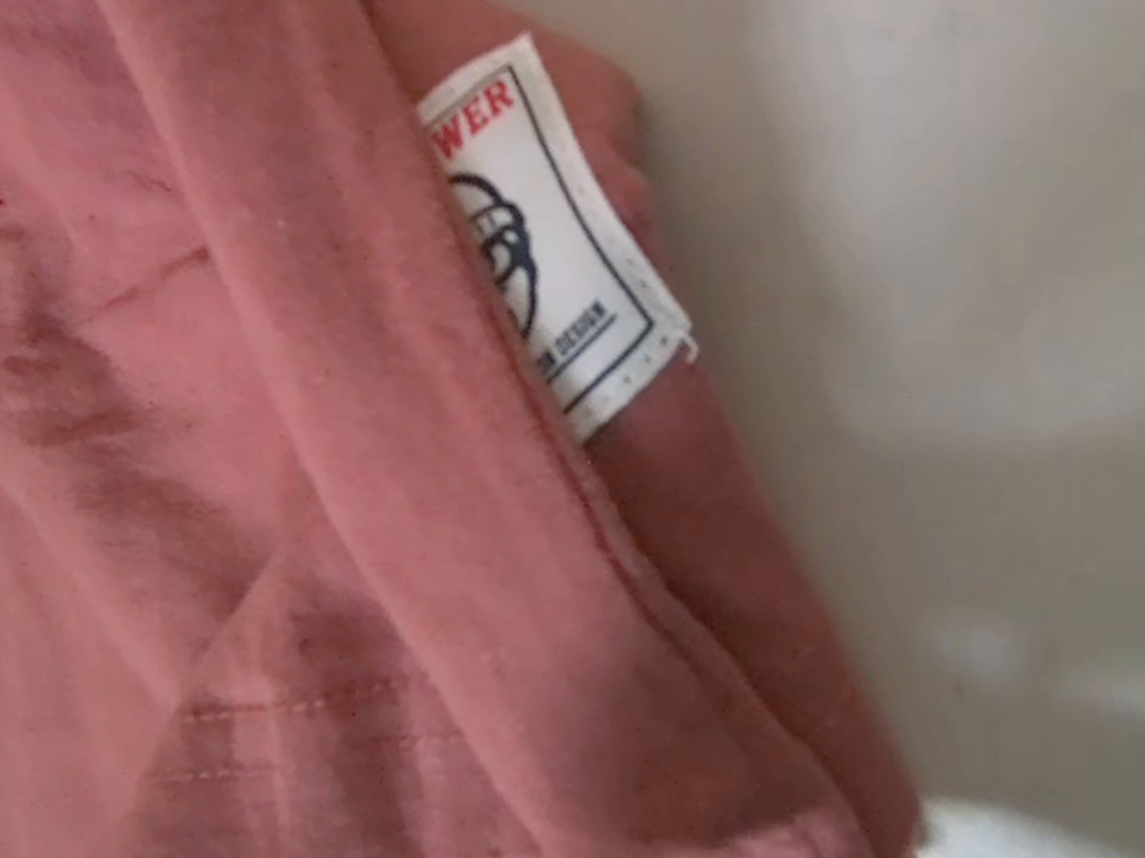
Measured against the red cloth near (x=126, y=633), the white label falls to the right in the image.
toward the red cloth near (x=126, y=633), the camera-relative depth direction for the white label: farther
The vertical direction in the picture that takes the white label to the red cloth near (x=126, y=633) is down.
